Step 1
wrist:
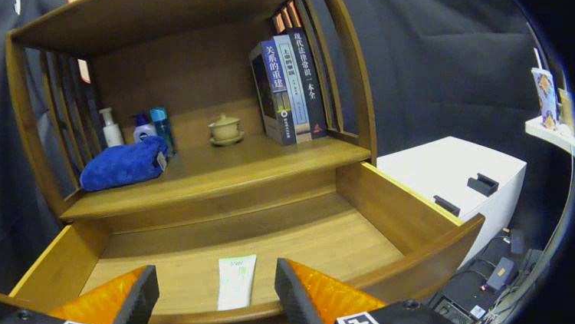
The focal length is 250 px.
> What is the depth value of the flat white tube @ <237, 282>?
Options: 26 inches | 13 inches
13 inches
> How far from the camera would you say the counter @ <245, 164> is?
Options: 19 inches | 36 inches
19 inches
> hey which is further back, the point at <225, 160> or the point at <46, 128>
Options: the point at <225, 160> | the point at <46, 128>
the point at <46, 128>
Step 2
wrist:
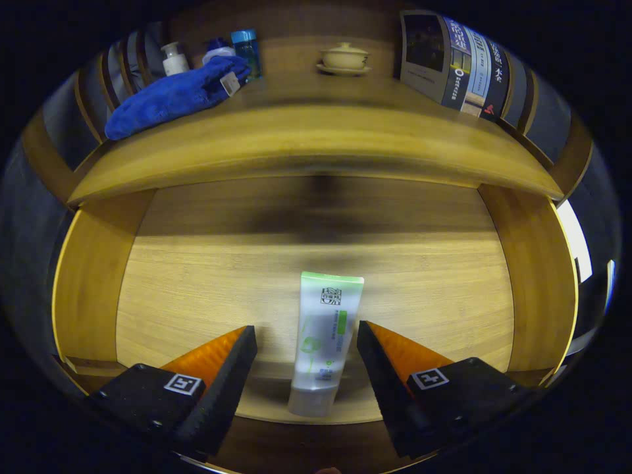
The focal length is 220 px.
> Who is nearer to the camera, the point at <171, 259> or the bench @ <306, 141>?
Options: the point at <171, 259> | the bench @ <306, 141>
the bench @ <306, 141>
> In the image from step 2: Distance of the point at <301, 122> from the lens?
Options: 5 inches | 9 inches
5 inches
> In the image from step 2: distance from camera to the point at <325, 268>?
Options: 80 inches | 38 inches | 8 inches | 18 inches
8 inches
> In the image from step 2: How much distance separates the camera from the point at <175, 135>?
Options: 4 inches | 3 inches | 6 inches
6 inches
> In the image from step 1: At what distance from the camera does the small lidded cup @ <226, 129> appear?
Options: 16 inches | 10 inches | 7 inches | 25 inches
25 inches
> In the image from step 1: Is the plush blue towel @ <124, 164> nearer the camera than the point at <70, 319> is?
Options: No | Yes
No
